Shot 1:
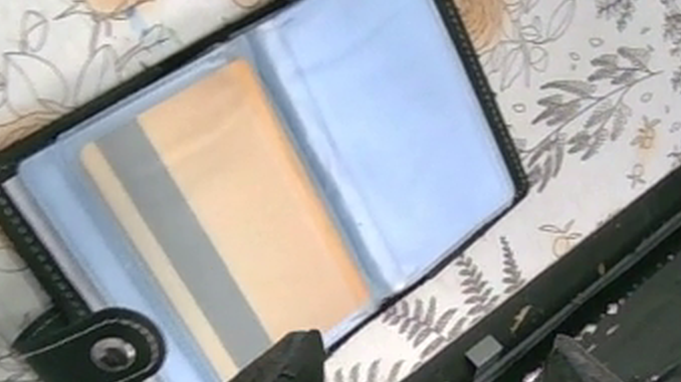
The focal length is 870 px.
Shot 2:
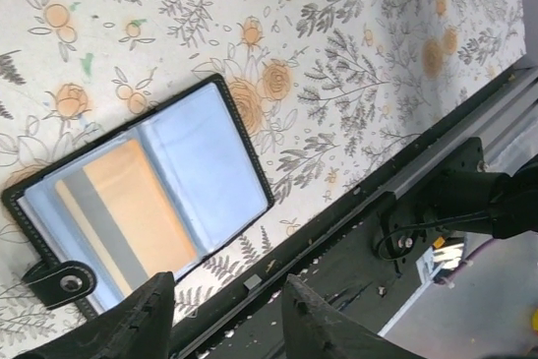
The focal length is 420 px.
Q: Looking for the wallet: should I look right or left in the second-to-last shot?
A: left
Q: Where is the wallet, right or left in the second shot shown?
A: left
